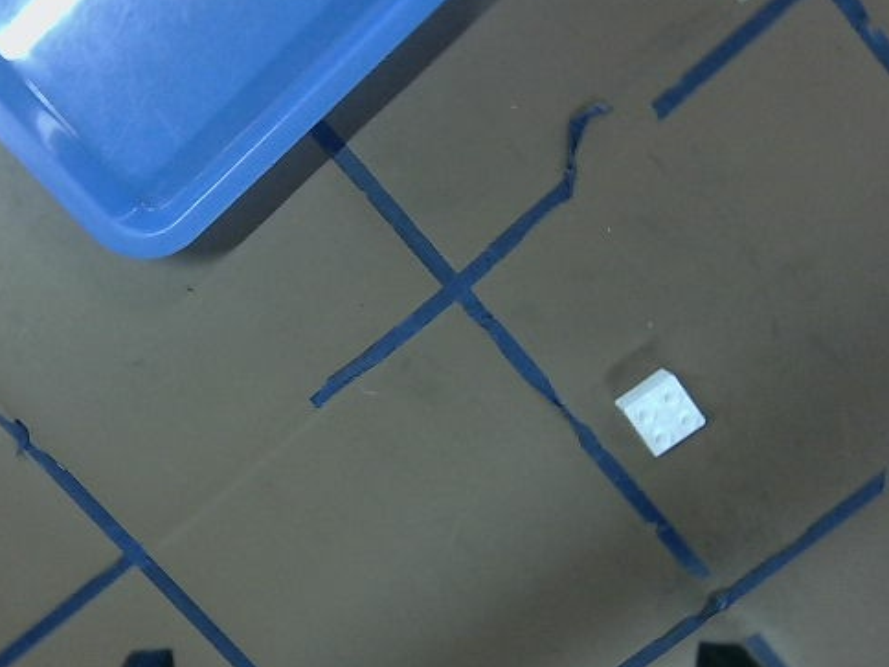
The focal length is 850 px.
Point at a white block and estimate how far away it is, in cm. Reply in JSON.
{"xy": [660, 408], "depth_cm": 44.7}
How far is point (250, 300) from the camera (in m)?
0.449
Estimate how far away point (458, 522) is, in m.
0.464
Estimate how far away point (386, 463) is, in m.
0.461
